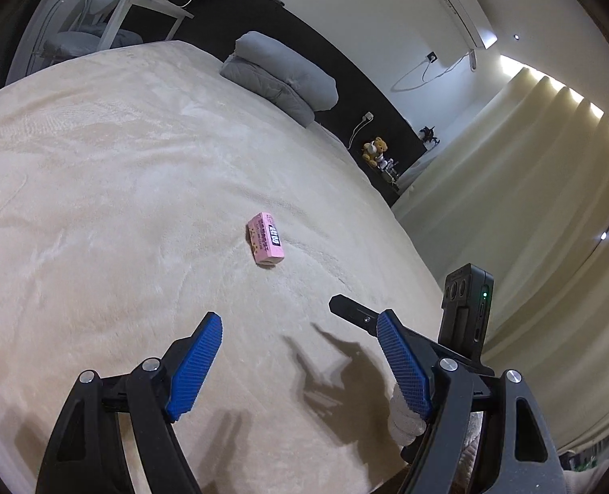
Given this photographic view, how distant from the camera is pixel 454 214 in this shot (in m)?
1.624

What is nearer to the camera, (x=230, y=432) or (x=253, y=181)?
(x=230, y=432)

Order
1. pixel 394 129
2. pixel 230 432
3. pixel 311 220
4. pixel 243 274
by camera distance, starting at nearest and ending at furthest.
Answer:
pixel 230 432
pixel 243 274
pixel 311 220
pixel 394 129

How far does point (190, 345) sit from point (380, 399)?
0.284 meters

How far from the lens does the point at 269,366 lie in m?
0.206

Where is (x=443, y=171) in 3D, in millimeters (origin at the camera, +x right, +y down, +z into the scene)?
(1195, -652, 1824)

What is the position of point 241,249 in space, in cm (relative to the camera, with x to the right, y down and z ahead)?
(-7.4, 0.3, 28.9)

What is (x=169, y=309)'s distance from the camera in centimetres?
17.2

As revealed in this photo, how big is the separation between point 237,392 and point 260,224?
0.660 ft

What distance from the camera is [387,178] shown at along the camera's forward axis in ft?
6.730

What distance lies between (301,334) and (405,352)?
0.196 metres

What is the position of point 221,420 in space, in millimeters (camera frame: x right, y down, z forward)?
(-60, 126, 141)

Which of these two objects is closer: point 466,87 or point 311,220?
point 311,220

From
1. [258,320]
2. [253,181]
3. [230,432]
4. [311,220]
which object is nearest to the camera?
[230,432]

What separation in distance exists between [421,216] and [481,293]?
6.295 feet

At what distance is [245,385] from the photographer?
0.574 feet

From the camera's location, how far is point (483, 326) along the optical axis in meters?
0.170

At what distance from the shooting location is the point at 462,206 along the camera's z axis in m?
1.581

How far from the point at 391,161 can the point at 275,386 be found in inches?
93.01

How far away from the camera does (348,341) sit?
1.014ft

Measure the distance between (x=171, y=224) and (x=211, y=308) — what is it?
99mm

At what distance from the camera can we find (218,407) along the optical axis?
14.6 cm

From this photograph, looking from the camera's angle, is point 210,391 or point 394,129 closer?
point 210,391
